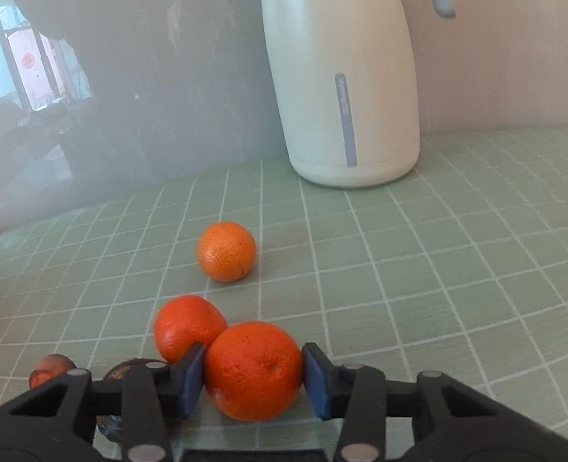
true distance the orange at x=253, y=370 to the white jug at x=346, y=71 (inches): 8.9
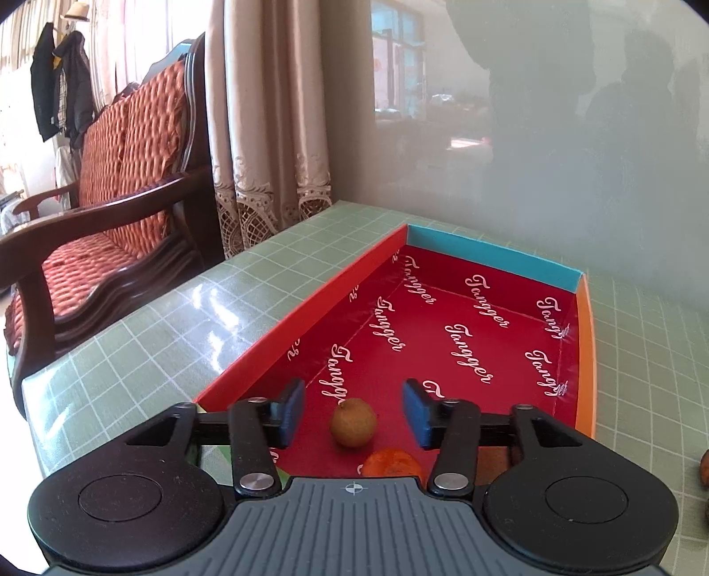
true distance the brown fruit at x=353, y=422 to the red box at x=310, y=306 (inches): 2.9
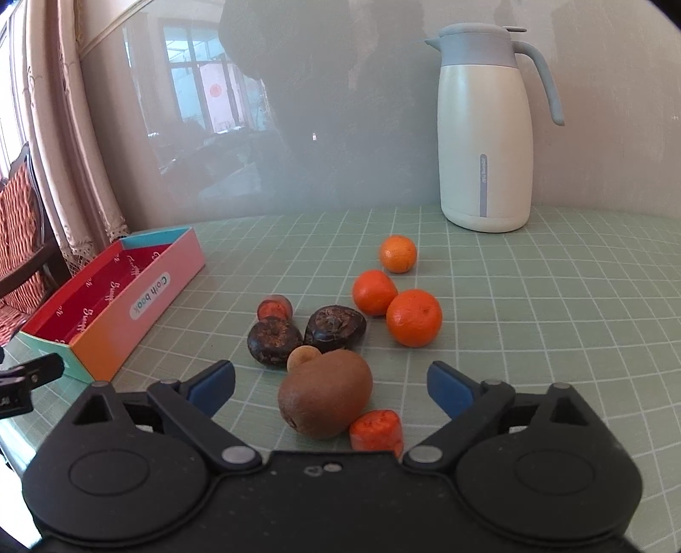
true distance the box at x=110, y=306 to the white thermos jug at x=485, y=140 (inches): 17.2
